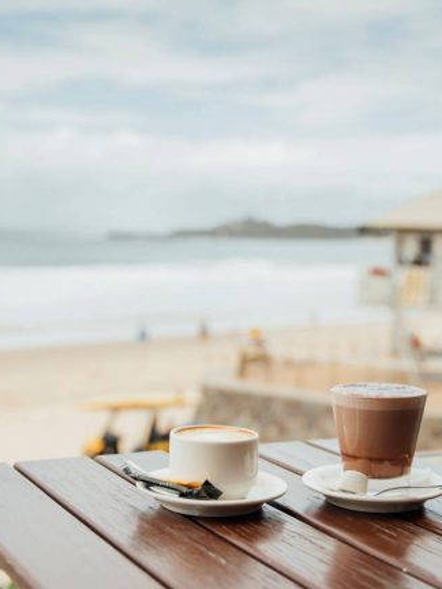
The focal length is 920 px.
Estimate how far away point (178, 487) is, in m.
1.191
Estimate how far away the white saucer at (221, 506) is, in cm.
118.8
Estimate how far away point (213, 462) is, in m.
1.196
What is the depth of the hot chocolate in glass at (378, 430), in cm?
122.7
